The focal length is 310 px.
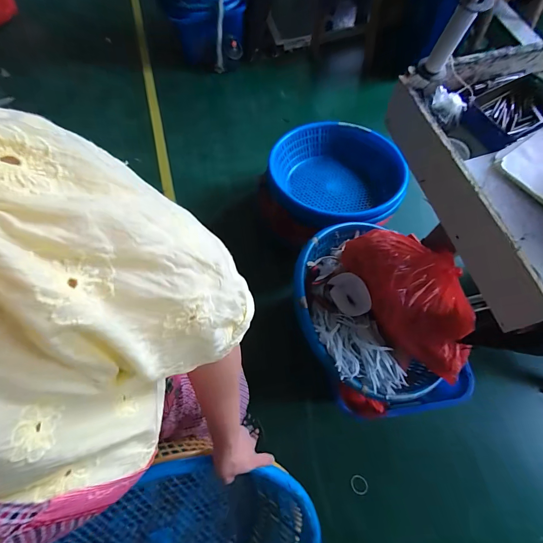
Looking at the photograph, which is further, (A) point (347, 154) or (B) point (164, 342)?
(A) point (347, 154)

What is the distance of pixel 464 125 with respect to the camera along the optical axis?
678 millimetres

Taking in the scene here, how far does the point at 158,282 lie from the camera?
14.3cm

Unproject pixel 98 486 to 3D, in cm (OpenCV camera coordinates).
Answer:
(-10.2, 12.7, 18.5)

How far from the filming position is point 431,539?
1083mm

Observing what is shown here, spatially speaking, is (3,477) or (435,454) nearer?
(3,477)

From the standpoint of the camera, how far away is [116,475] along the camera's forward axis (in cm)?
19.8

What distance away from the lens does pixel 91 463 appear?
0.604 feet

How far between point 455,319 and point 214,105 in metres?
1.97

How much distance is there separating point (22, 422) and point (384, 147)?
1.51 m

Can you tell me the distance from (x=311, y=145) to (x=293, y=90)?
0.76 m

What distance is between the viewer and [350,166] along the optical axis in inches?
57.68

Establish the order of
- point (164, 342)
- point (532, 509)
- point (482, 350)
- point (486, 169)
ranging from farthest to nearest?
point (482, 350)
point (532, 509)
point (486, 169)
point (164, 342)

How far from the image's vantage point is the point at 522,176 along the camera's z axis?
1.940 feet

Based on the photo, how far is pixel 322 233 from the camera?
3.232ft

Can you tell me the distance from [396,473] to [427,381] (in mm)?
512

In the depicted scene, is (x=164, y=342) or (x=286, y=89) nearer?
(x=164, y=342)

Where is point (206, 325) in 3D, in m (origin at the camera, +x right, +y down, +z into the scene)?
(-0.040, 0.033, 0.191)

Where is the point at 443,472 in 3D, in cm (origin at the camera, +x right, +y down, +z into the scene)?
(64.5, 75.3, 117.3)

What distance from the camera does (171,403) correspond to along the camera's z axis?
0.42 metres

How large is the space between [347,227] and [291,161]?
20.50 inches

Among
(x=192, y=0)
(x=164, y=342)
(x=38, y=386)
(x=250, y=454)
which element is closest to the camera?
(x=38, y=386)

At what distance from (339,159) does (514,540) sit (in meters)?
1.55
